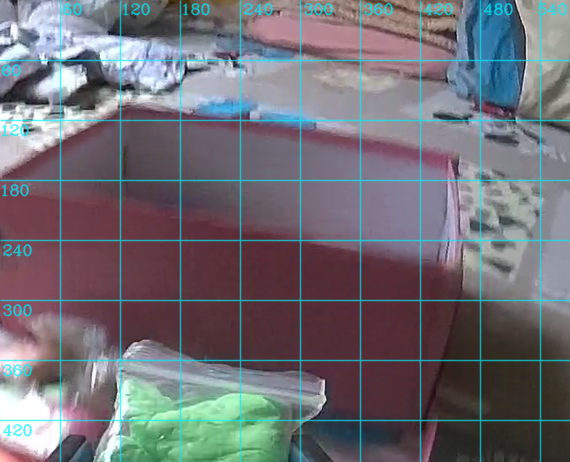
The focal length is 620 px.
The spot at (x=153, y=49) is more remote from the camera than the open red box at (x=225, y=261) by 83.3 cm.
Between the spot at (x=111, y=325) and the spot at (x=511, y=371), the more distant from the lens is the spot at (x=511, y=371).
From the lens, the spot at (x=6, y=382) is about 32.5 cm away.
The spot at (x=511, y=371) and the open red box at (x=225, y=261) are 22.4 cm apart.
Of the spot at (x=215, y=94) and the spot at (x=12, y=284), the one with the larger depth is the spot at (x=215, y=94).
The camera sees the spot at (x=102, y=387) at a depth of 28.5 cm.
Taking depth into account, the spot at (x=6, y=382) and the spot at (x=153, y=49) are 93.8 cm apart.
